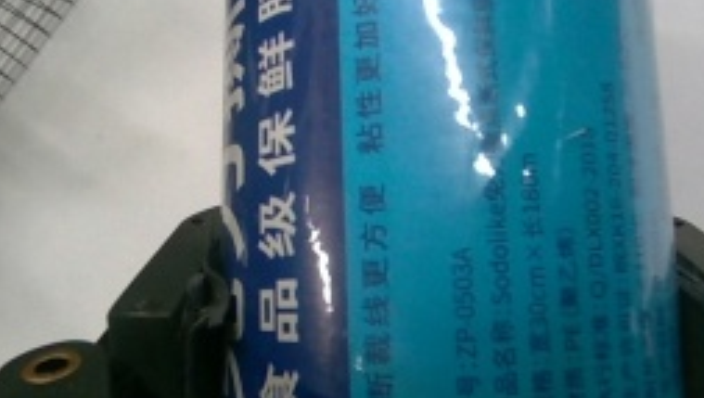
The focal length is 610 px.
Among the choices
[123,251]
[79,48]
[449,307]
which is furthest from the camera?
[79,48]

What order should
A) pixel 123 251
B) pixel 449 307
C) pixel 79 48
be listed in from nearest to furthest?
pixel 449 307 → pixel 123 251 → pixel 79 48

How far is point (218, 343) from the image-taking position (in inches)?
3.01

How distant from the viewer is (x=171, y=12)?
13.88 inches

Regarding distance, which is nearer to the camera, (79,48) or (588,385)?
(588,385)

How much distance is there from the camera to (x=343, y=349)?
0.061m

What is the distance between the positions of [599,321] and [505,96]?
25 mm

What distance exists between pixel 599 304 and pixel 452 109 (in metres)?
0.025

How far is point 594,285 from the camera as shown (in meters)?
0.061

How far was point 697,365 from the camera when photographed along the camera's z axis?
72 mm

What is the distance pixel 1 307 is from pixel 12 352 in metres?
0.030

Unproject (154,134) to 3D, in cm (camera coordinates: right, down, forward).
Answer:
(-10.2, -3.3, 31.8)

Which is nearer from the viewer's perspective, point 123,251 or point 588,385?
point 588,385

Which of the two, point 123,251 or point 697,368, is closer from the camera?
point 697,368

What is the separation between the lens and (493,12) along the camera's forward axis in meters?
0.061

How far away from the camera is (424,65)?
0.061 m

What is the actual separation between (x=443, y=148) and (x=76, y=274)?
0.942 ft

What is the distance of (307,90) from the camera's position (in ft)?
0.214

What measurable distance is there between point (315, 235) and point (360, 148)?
10 mm

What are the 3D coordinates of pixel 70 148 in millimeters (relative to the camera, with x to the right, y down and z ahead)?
(-157, -28, 347)

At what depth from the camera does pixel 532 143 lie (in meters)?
0.060

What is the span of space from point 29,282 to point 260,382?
29.7 centimetres

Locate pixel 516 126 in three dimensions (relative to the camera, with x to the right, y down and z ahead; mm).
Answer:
(17, -7, 60)
